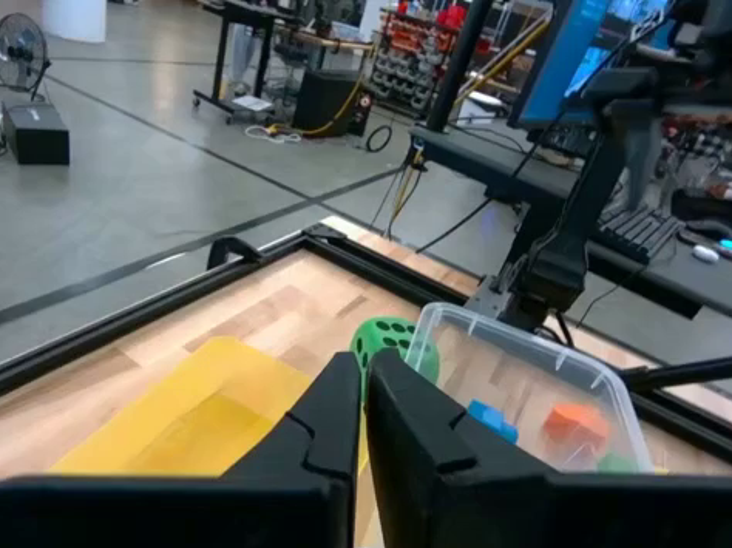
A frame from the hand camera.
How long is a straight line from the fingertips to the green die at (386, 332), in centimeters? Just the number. 44.5
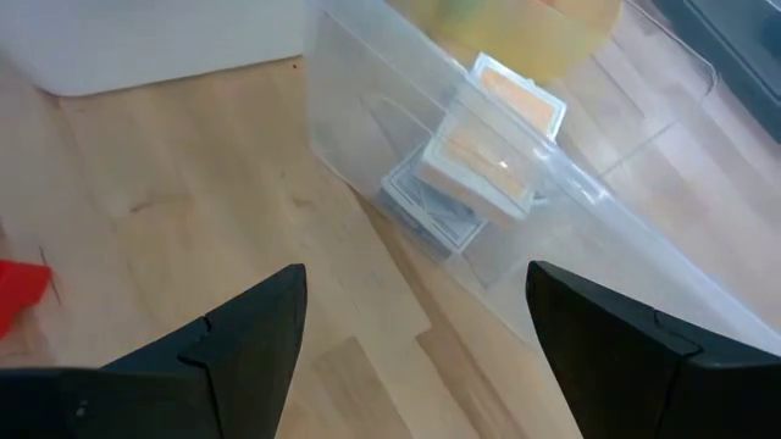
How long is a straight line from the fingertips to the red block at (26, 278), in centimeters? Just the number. 19.6
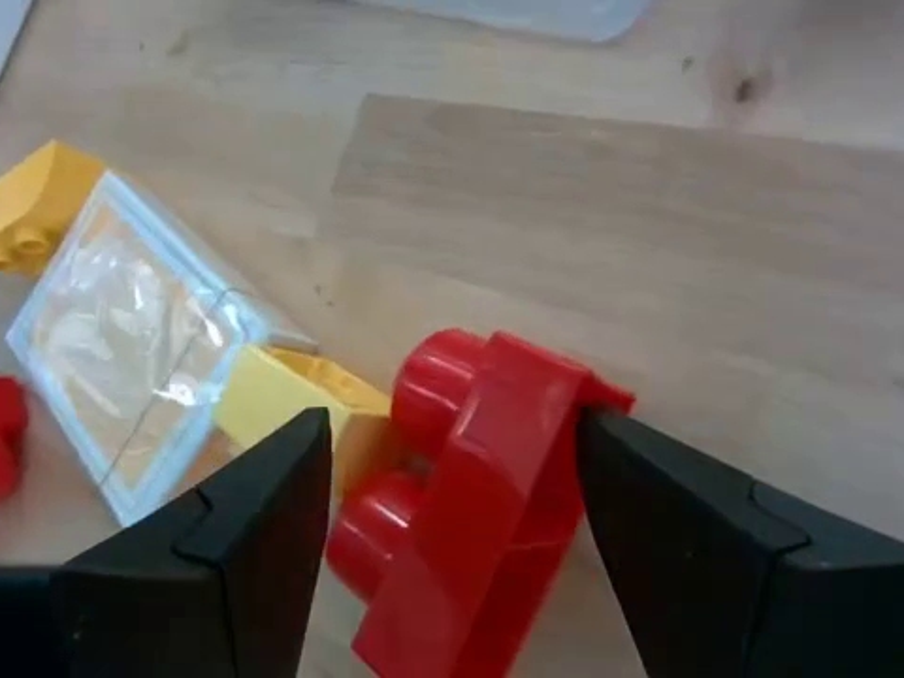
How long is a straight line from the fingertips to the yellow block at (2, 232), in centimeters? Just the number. 16.4
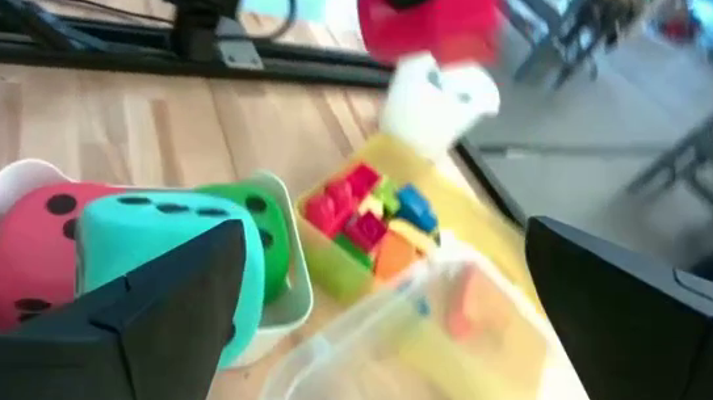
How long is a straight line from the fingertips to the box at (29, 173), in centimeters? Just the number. 28.4
